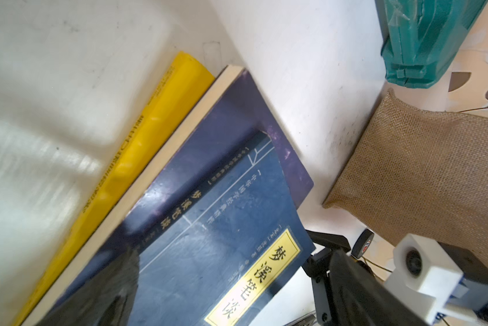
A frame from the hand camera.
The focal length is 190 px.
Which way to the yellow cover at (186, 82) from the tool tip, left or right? Pretty sure it's left.
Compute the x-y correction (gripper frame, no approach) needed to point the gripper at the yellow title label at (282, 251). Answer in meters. It's 0.042m to the right and 0.060m down.
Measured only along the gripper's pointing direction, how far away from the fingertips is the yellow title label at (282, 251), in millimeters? About 51mm along the axis.
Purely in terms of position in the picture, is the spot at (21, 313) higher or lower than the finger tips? The spot at (21, 313) is lower in the picture.
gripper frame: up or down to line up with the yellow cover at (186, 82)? Shift up.
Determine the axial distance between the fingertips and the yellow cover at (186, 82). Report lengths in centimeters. Around 4.5cm forward.
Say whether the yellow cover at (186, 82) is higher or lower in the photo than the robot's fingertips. The yellow cover at (186, 82) is higher in the photo.
